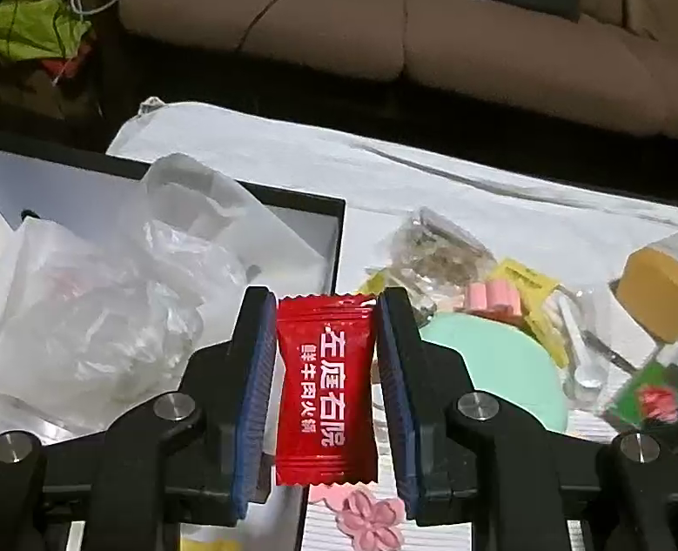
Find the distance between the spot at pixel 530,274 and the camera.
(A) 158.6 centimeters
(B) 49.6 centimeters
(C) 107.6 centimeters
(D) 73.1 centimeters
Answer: (B)
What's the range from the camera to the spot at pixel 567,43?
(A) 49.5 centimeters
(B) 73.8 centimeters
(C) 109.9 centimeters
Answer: (C)
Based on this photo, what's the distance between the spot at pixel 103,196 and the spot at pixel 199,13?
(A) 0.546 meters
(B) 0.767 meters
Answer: (B)
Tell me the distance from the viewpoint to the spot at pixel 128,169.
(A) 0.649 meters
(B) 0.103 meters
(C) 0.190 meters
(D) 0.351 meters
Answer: (D)
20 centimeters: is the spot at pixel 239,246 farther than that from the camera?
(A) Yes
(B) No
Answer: (A)
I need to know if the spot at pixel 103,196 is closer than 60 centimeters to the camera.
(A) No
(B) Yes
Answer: (B)
